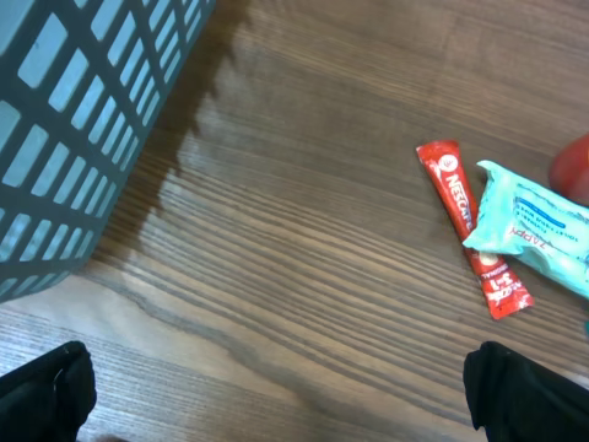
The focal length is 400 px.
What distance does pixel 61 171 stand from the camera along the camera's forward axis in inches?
8.16

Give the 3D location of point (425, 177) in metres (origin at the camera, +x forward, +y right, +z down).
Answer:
(0.342, 0.111, -0.037)

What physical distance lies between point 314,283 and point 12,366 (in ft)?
0.785

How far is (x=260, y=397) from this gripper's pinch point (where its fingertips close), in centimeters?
23.4

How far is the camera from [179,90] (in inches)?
13.28

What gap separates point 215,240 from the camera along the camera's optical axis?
1.053 ft

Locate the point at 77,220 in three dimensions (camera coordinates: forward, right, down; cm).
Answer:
(25.4, -14.0, 0.0)

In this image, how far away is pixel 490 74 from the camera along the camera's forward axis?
362 mm

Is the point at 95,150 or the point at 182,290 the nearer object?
the point at 95,150

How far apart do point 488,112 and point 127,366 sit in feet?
1.214

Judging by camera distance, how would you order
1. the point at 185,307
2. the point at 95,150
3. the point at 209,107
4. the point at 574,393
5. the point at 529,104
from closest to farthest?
the point at 574,393
the point at 95,150
the point at 185,307
the point at 209,107
the point at 529,104

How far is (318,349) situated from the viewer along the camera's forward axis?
31.4 cm

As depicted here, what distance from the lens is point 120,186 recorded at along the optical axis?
0.307 meters

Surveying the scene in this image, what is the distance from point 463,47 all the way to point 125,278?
0.355 metres

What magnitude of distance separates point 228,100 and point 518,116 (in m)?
0.257

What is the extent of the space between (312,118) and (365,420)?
0.248 metres

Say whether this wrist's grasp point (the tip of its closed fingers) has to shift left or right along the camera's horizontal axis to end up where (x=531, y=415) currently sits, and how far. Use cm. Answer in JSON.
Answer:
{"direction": "right", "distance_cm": 4.8}

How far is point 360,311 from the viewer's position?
1.052 feet

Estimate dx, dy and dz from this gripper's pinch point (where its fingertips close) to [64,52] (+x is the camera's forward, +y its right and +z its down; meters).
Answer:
(0.068, -0.093, -0.105)

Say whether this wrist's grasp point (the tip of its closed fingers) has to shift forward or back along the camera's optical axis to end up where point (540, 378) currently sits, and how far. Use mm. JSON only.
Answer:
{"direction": "back", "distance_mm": 20}

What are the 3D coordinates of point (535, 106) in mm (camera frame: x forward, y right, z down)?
(360, 217, -103)

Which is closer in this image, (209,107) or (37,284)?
(37,284)

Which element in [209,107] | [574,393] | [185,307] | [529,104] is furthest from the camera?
[529,104]

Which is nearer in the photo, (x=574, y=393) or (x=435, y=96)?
(x=574, y=393)

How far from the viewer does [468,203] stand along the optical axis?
0.325 metres

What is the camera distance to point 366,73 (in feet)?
1.158

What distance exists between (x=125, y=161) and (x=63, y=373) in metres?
0.241
